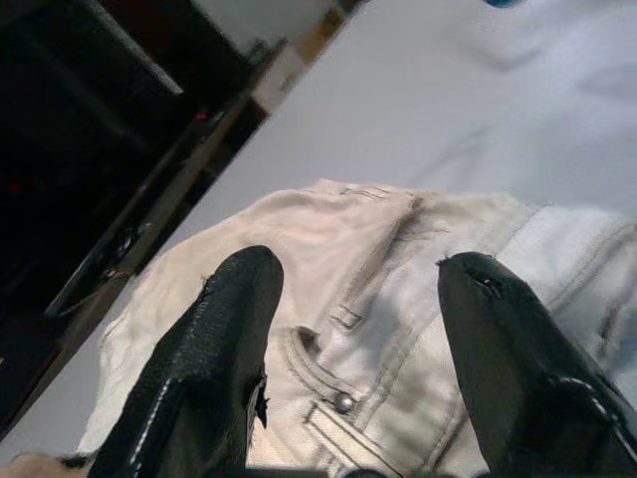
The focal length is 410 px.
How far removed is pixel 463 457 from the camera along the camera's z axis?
0.126 meters

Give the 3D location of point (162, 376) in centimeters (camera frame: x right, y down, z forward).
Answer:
(-2.3, 2.1, 6.1)

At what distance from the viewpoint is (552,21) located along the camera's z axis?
25.0 centimetres

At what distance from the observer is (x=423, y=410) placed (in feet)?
0.454

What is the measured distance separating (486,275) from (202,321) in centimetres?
5.5

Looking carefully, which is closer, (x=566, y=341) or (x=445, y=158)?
(x=566, y=341)

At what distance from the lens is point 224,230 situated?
0.388 m

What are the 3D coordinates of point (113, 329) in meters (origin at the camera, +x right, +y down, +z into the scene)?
(-0.227, 0.099, 0.447)

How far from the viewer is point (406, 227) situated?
20.3cm

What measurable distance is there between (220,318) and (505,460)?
5.4 cm

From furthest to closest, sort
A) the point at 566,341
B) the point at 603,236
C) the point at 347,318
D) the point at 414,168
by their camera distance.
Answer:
the point at 414,168
the point at 347,318
the point at 603,236
the point at 566,341

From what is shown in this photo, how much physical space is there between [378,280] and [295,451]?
0.259 feet

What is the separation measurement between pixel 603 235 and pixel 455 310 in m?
0.076

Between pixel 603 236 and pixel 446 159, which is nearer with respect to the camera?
pixel 603 236

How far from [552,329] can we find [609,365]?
0.236ft

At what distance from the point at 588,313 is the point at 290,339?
4.64 inches

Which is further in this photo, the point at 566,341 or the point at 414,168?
the point at 414,168

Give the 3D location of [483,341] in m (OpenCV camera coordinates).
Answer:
(0.030, 0.019, 0.076)

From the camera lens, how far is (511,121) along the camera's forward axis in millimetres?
221

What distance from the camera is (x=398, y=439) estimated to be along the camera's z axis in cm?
14.0

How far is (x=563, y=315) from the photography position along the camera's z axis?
0.128m

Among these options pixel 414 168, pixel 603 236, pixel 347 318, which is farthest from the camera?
pixel 414 168

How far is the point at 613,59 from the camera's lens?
195 millimetres
